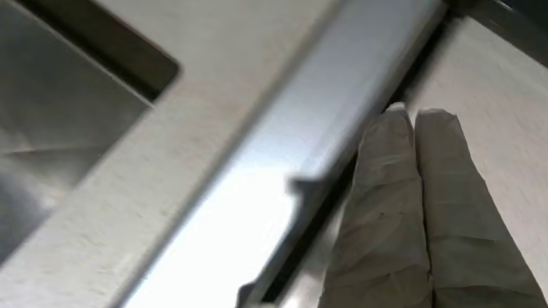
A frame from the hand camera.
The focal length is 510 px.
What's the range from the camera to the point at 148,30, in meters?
approximately 0.532 m
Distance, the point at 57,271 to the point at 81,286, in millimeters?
approximately 25 mm
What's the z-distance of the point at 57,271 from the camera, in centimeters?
approximately 47.1 cm
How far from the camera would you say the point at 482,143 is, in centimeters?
approximately 46.6 cm
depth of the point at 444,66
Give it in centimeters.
approximately 49.0 cm
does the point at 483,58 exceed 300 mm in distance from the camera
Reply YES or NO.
YES
